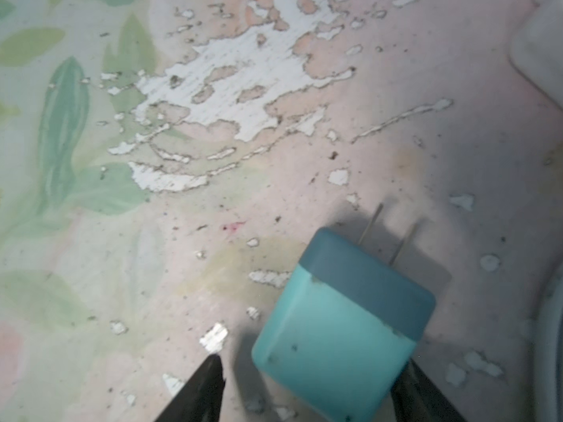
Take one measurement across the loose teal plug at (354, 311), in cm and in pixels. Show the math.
Actual size ≈ 4.0 cm
Edges: (291, 274), (414, 348)
Apparent size = √((414 - 291)² + (348 - 274)²) = 144 px
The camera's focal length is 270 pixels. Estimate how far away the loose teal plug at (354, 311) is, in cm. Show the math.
Depth = focal length · actual size / apparent size = 270 · 4.0 / 144 = 7.5 cm
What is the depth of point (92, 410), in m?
0.11
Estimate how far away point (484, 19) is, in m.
0.11
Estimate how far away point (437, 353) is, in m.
0.10
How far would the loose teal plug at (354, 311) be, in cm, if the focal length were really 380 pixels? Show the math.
Depth = focal length · actual size / apparent size = 380 · 4.0 / 144 = 10.6 cm
